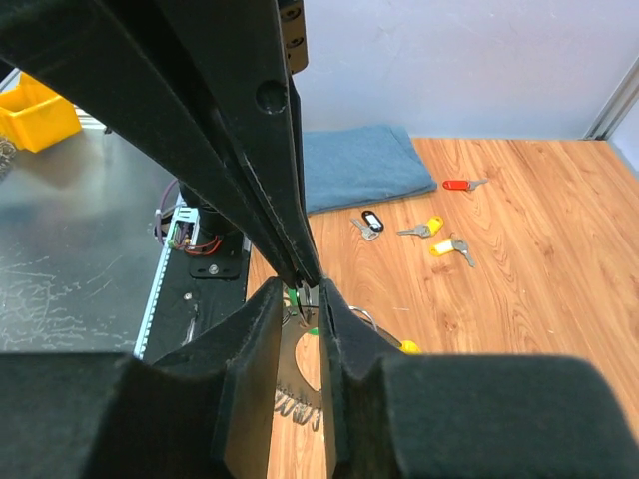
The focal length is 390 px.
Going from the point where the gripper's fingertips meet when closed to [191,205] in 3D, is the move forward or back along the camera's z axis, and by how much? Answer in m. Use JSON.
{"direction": "forward", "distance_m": 0.364}

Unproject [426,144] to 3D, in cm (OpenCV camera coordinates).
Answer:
(22.0, -18.5, 77.3)

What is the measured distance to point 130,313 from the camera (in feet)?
1.669

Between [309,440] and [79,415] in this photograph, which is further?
[309,440]

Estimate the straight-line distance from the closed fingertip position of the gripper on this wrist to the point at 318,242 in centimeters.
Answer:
45.1

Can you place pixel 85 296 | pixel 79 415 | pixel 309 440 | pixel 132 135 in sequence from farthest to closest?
pixel 85 296 → pixel 309 440 → pixel 132 135 → pixel 79 415

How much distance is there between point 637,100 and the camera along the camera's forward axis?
29.98 inches

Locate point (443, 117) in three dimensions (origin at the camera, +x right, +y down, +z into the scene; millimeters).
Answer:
(268, -252, 815)

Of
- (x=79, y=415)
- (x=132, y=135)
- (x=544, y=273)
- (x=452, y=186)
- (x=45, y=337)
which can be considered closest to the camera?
(x=79, y=415)

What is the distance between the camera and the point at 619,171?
740 mm

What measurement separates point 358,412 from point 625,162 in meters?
0.955

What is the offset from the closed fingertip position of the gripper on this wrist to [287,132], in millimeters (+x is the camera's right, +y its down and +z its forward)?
(-1, -47, -47)

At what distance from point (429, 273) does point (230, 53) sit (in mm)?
532

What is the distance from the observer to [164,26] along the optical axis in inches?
2.96

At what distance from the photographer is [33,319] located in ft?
1.629

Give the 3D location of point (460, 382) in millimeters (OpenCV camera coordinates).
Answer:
(12, 12, 32)

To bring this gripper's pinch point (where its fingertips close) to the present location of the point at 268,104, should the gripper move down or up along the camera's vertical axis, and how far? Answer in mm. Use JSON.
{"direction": "up", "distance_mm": 52}

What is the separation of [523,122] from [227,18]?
2.979 feet

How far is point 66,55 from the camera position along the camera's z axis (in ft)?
0.223

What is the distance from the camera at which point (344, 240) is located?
1.984ft

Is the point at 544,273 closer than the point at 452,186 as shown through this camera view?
Yes

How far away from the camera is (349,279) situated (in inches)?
22.02

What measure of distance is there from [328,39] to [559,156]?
0.504 metres

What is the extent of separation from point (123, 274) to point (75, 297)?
0.215ft

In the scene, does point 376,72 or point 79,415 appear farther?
point 376,72

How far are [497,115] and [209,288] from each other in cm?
68.2

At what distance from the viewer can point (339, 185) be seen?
662 mm
